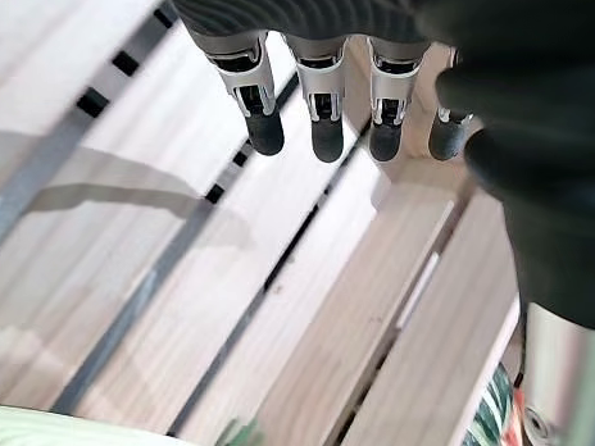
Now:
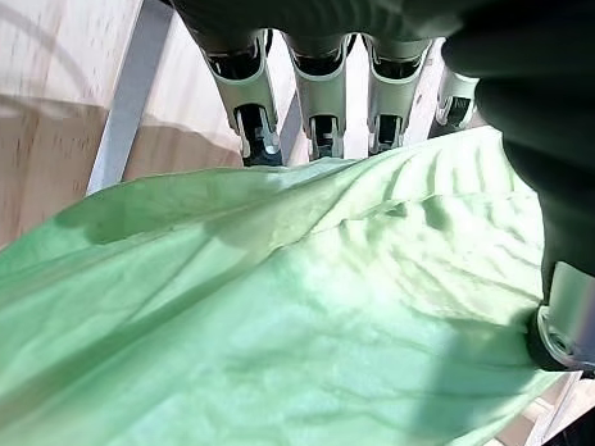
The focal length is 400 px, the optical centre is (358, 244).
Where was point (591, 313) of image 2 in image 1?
on the gripper
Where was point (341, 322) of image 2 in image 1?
out of view
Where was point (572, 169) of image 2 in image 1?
on the gripper
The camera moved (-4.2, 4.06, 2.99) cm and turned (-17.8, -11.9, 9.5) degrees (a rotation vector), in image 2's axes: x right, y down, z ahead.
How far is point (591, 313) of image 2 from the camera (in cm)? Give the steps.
Match in image 1: it moves with the camera, so can't triangulate
Depth by eye ≈ 7.4 cm
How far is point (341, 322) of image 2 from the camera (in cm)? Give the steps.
Match in image 1: out of view, so can't triangulate
Depth by eye ≈ 10.0 cm
